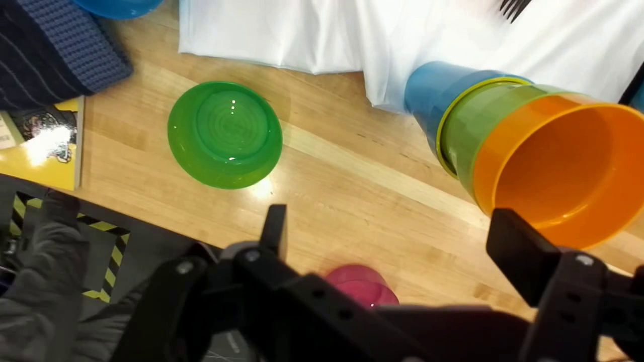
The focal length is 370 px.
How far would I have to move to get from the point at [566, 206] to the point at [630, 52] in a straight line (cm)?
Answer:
~28.1 centimeters
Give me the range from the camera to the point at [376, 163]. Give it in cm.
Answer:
~45.4 centimeters
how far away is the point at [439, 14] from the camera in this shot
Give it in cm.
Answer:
~37.9 centimeters
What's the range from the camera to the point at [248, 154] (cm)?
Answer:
~44.3 centimeters
